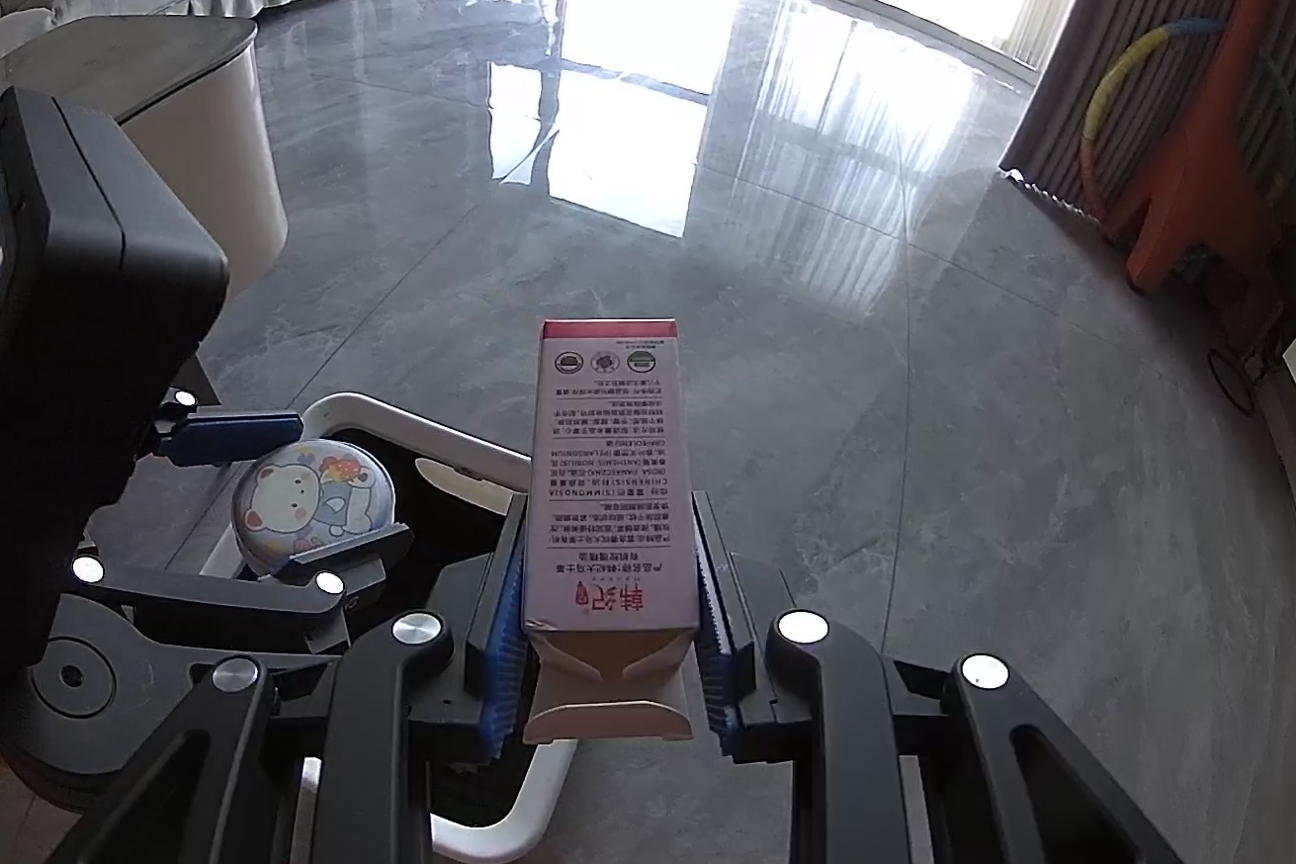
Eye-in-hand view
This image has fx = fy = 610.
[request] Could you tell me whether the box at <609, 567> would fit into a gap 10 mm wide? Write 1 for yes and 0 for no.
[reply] 0
